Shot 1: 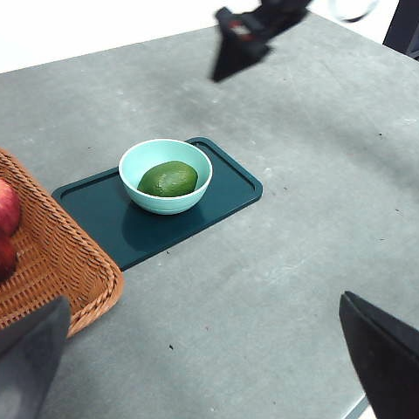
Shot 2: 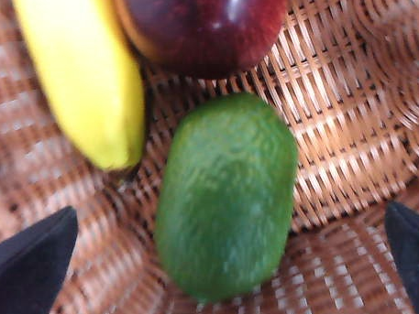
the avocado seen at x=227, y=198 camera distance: 141 mm.
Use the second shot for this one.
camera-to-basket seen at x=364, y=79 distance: 186 mm.
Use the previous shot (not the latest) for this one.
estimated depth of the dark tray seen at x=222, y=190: 571 mm.
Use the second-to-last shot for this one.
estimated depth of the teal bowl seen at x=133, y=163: 529 mm.
